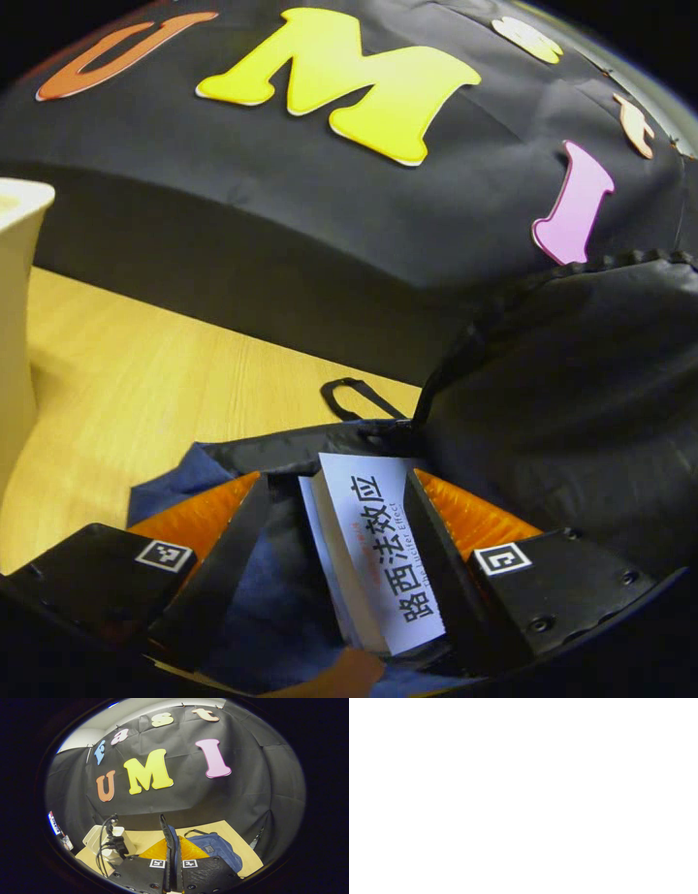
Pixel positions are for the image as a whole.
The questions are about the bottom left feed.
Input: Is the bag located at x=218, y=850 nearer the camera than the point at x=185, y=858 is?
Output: nope
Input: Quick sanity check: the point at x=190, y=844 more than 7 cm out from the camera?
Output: yep
